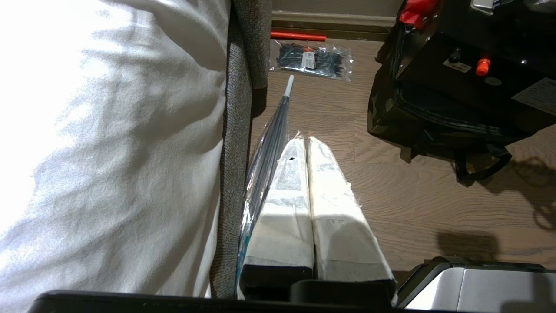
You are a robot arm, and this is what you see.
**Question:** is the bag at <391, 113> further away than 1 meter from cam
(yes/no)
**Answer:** No.

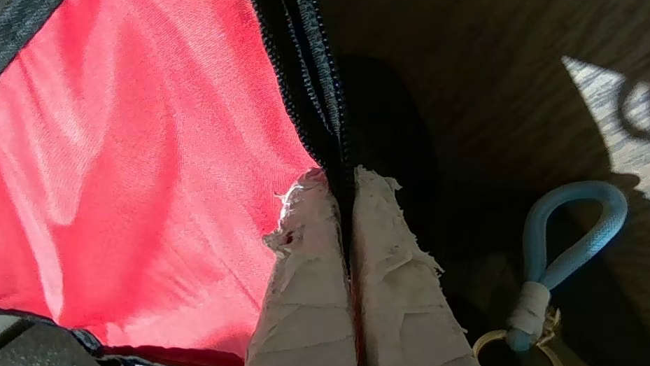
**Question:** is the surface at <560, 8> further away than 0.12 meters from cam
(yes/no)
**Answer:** Yes.

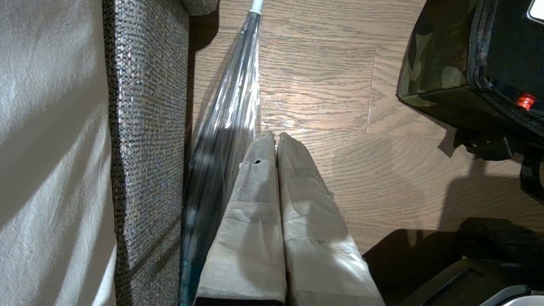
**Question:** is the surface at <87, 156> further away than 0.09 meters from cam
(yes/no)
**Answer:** Yes.

